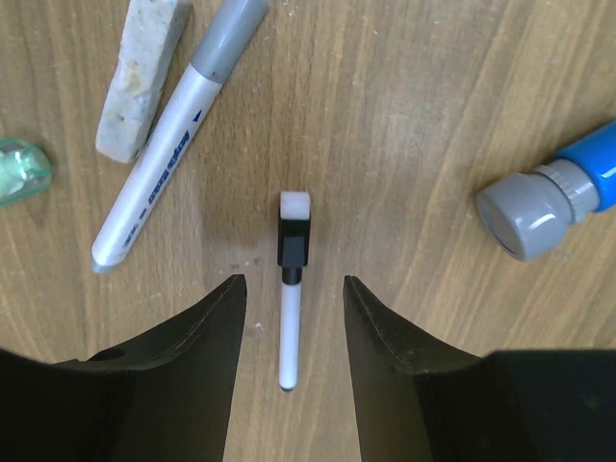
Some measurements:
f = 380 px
- What distance is the spot at pixel <94, 343> from the camera at, in inches?
- roughly 7.3 in
- Distance of the spot at pixel <220, 344> from the lens, in inches?
- roughly 4.1 in
- How far is it from the spot at pixel <347, 241> over to the spot at pixel <78, 340>, in inches?
- roughly 5.6 in
